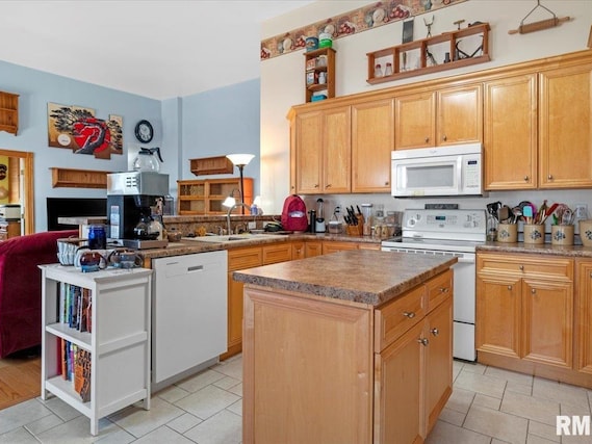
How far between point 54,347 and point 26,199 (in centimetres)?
502

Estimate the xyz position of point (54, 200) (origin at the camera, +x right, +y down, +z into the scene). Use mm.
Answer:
(-4048, -367, 6452)

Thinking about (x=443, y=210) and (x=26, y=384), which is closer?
(x=26, y=384)

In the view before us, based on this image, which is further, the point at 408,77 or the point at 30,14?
the point at 30,14

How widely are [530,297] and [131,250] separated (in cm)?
262

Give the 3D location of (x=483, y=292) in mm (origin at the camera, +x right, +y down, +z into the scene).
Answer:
(1352, 510, 2668)

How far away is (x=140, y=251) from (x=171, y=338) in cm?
59

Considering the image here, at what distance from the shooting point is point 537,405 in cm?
218

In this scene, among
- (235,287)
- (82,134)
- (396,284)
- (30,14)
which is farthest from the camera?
(82,134)

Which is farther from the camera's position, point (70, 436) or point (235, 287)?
point (235, 287)

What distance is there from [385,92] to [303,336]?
108 inches

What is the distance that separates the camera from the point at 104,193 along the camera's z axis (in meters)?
7.32

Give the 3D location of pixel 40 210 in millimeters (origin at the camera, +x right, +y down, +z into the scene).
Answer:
(-4234, -190, 6372)

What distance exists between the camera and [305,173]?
401cm

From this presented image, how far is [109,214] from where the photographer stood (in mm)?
2520

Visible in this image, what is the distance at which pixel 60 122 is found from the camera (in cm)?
652

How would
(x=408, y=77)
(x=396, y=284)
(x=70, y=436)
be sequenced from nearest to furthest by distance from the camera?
(x=396, y=284) → (x=70, y=436) → (x=408, y=77)

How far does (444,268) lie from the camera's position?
1830 millimetres

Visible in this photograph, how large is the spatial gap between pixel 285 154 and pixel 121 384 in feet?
10.0

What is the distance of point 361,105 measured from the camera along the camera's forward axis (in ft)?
11.8

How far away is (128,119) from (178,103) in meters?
1.00

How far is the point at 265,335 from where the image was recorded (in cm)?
149

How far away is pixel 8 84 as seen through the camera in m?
5.98
